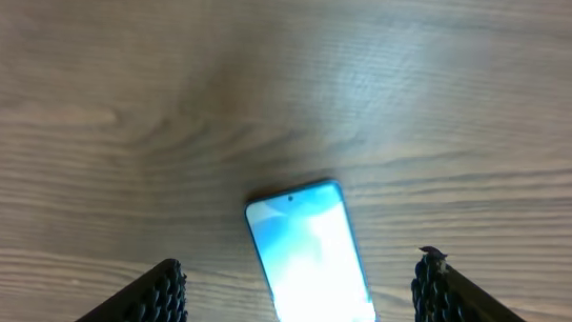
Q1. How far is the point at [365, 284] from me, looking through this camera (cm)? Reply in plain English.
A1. Somewhere near 27.5 centimetres.

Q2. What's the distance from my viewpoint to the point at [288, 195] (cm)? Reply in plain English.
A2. Its depth is about 25.8 centimetres.

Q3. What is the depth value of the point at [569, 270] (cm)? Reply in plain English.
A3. Estimated at 27.3 centimetres.

